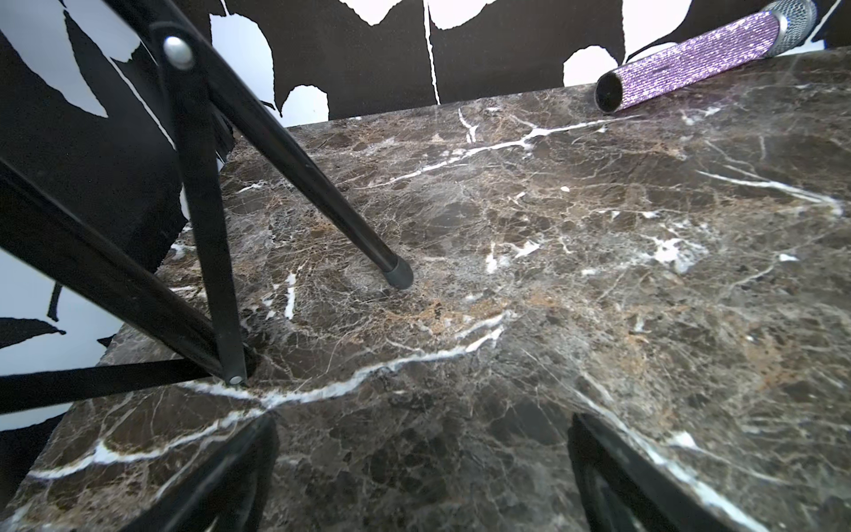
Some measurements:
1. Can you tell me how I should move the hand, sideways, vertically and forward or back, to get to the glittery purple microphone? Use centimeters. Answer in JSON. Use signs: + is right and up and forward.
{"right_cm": 26.9, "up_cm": 12.0, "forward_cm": 28.3}
